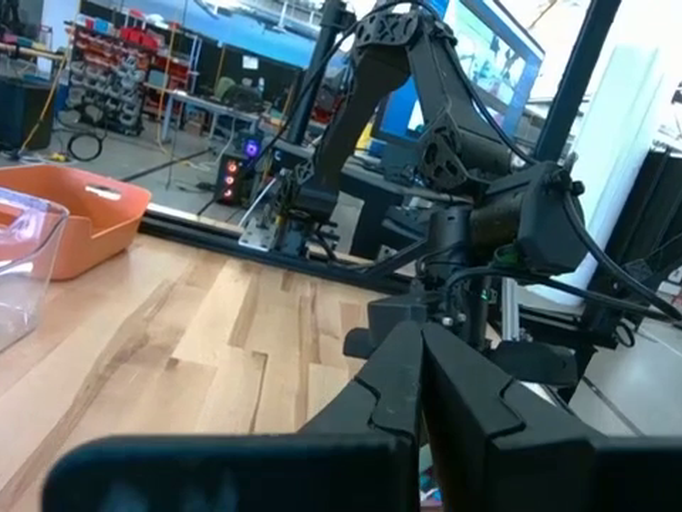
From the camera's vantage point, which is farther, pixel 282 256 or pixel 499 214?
pixel 282 256

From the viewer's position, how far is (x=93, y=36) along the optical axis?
375.2 centimetres

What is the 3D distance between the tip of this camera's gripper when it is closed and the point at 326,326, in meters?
0.38

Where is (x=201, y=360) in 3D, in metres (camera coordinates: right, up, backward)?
(-0.110, -0.083, -0.372)

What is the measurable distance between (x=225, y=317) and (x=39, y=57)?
3896 millimetres

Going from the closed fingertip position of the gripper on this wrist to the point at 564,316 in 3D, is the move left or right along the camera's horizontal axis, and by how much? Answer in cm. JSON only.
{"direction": "right", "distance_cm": 40.6}

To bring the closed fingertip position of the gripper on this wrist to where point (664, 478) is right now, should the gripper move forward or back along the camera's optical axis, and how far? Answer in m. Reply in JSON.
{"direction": "back", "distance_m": 0.075}

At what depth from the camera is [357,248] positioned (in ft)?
3.26

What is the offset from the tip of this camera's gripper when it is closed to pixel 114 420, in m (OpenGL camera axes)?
(-0.160, -0.082, -0.188)

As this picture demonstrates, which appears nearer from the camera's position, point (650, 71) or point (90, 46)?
point (650, 71)

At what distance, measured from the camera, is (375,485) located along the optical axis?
0.04 metres

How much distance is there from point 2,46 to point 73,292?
12.053 ft

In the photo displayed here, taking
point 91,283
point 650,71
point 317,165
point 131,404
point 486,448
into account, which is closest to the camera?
point 486,448

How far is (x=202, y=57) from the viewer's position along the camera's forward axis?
3903 millimetres

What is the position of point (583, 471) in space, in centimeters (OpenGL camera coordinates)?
(2.0, -1.8, -3.7)

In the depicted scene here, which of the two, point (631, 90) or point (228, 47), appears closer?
point (631, 90)

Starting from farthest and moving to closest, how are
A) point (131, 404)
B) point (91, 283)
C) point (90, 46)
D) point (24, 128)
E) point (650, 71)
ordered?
1. point (90, 46)
2. point (24, 128)
3. point (650, 71)
4. point (91, 283)
5. point (131, 404)

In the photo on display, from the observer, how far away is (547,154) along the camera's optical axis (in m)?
0.67

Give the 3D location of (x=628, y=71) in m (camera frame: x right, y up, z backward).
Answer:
(1.867, 1.196, -2.827)

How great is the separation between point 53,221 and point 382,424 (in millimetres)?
437

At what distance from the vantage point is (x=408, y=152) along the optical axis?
1.07 meters

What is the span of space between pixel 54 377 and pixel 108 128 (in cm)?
417.9

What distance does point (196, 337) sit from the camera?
1.305 ft

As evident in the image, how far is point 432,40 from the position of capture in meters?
0.42

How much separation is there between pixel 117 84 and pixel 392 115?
11.759ft

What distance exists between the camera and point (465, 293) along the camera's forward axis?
327mm

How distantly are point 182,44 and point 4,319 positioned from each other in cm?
406.2
